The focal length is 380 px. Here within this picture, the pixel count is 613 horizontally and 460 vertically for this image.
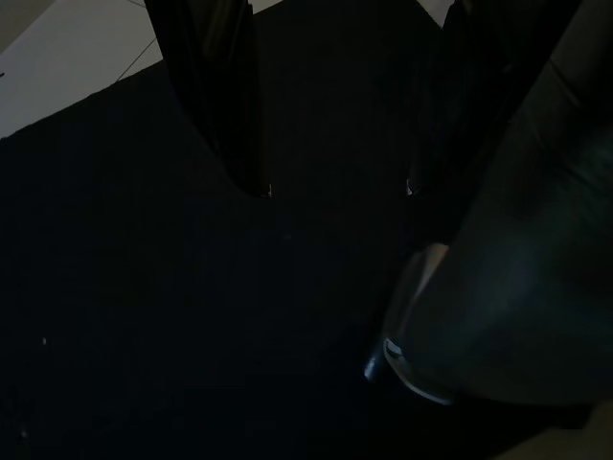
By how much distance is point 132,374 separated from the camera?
0.427m

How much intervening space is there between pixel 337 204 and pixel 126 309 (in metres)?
0.287

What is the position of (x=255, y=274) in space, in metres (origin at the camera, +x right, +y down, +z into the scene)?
(-0.062, 0.045, 0.451)

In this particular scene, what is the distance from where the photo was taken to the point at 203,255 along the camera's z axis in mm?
472

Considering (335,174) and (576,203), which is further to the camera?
(335,174)

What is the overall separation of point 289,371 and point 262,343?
4.3cm

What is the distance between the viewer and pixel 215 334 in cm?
43.2

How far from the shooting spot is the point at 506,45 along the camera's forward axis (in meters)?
0.062

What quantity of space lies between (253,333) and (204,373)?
6.9 cm

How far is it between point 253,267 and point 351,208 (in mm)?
139

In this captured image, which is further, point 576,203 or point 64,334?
point 64,334

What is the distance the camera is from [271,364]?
16.37 inches

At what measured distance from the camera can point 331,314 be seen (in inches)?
16.68

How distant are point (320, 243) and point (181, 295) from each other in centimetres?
17.9

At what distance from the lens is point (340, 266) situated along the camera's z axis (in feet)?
1.438

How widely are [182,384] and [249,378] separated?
7.6 cm

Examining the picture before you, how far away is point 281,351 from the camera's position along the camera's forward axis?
41.9cm

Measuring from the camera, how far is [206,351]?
0.426 m

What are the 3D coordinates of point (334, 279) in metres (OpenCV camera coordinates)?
(0.032, 0.049, 0.435)

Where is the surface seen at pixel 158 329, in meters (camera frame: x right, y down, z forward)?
(-0.175, 0.109, 0.441)

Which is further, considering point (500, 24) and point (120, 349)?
point (120, 349)
